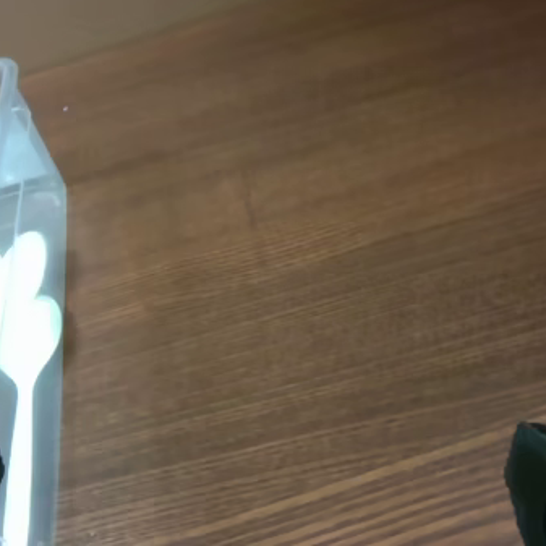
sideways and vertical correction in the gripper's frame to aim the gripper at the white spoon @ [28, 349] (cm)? left: 12.2 cm, down: 9.4 cm
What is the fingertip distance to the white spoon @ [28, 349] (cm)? 22.4 cm
